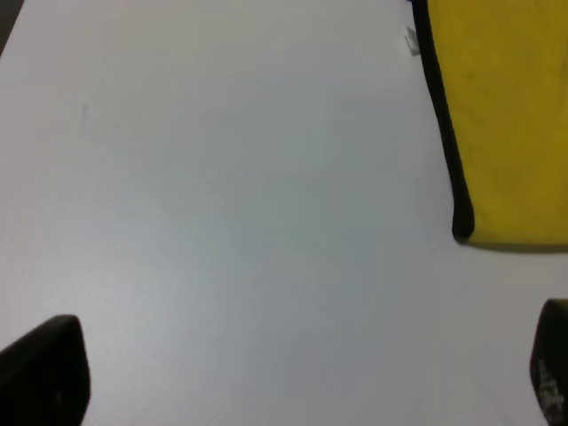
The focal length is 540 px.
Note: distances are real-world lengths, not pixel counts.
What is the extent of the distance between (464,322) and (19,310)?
266 mm

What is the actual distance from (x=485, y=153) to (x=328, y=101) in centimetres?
12.4

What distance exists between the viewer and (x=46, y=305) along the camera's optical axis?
327 millimetres

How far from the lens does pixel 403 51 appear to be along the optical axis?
17.92 inches

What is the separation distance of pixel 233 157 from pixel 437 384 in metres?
0.203

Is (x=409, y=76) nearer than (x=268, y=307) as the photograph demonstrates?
No

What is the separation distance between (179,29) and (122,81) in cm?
7.3

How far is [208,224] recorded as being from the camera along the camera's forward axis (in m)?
0.361

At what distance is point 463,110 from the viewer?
39.2 cm

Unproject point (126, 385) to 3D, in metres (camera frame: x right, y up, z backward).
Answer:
(-0.087, -0.098, -0.302)

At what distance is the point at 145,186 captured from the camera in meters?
0.377

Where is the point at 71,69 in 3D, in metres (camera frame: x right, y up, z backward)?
(-0.169, 0.112, -0.437)

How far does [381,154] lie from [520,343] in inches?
6.16

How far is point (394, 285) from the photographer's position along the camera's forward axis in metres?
0.339

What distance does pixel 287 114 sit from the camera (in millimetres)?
416

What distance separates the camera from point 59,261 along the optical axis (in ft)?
1.126

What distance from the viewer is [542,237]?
344 mm

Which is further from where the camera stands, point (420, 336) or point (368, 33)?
point (368, 33)

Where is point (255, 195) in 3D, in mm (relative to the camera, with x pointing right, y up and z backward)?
(-19, 10, -375)

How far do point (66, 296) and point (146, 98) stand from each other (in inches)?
6.68
